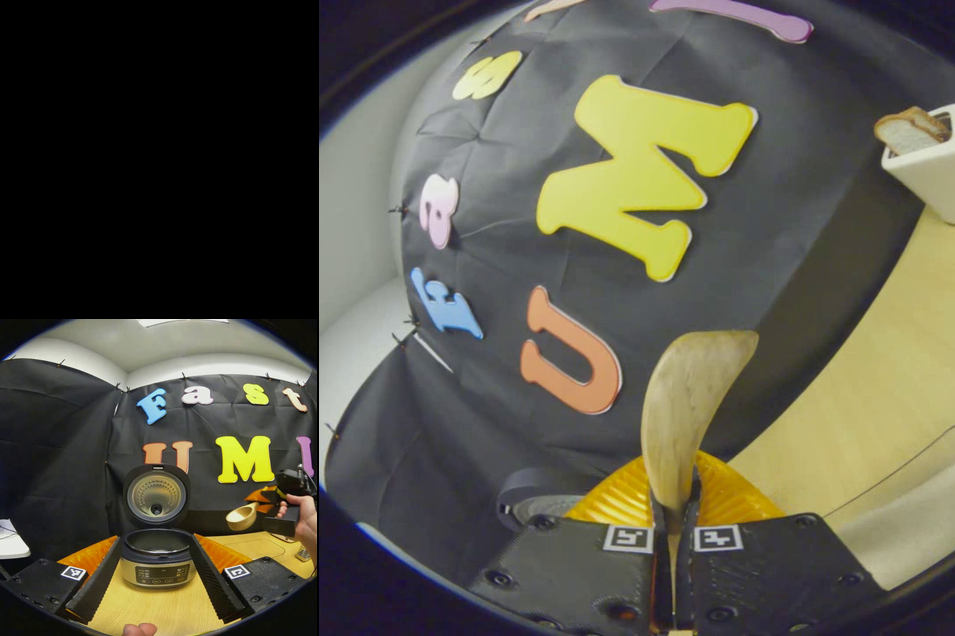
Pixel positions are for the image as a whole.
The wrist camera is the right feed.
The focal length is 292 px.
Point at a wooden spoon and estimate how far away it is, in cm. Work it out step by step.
Location: (688, 398)
Opposite edges: (645, 391), (710, 420)
Size in the image = sqrt((710 - 645)^2 + (420 - 391)^2) = 71 px
True size: about 2.4 cm
Depth = focal length * true size / size in the image = 292 * 2.4 / 71 = 9.9 cm
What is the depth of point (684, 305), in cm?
50.7
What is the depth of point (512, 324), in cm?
64.1
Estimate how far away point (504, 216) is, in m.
0.478
